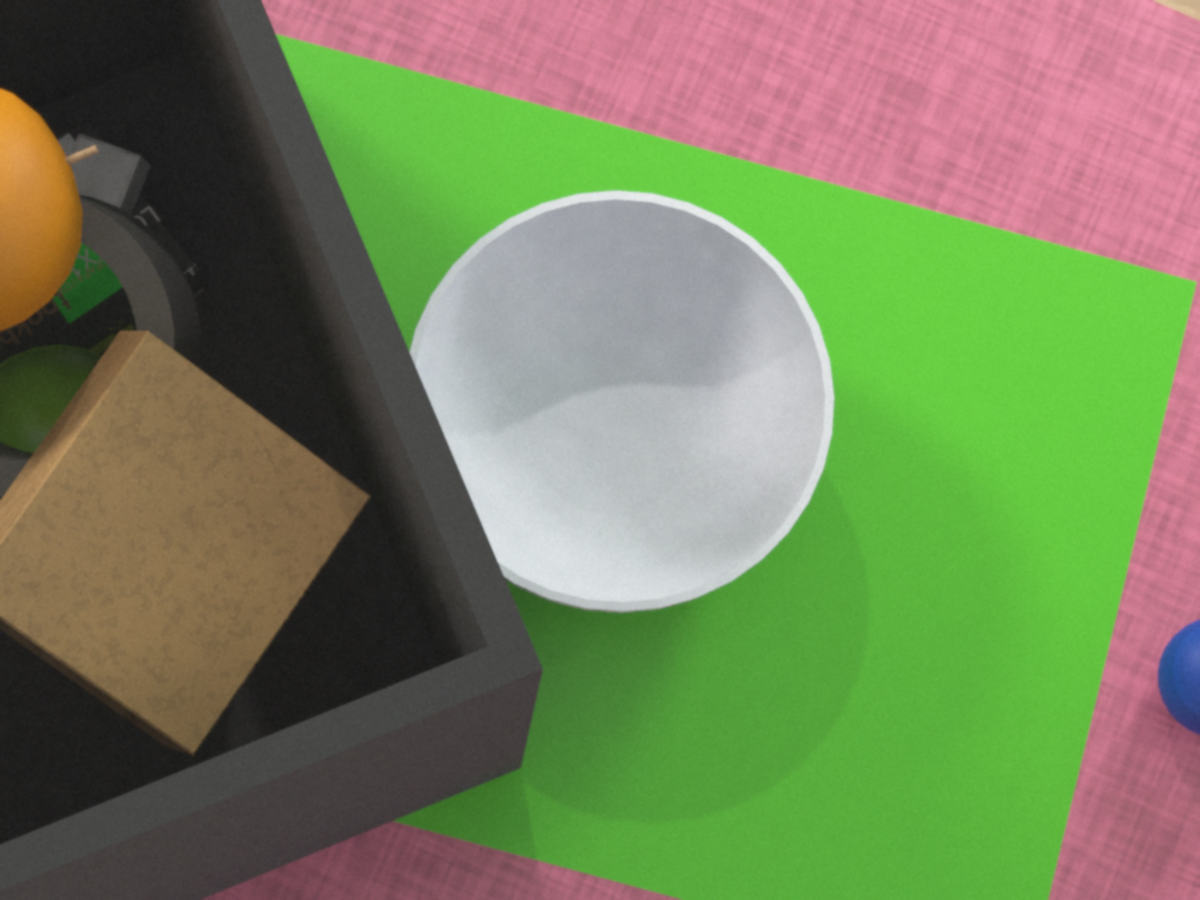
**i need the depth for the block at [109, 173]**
1.41 meters

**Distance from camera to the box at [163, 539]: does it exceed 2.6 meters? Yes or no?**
no

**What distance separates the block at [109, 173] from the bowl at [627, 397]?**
0.20 meters

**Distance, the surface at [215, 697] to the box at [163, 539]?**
0.05 meters

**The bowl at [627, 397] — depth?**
1.45 meters

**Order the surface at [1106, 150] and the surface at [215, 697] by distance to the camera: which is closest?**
the surface at [215, 697]

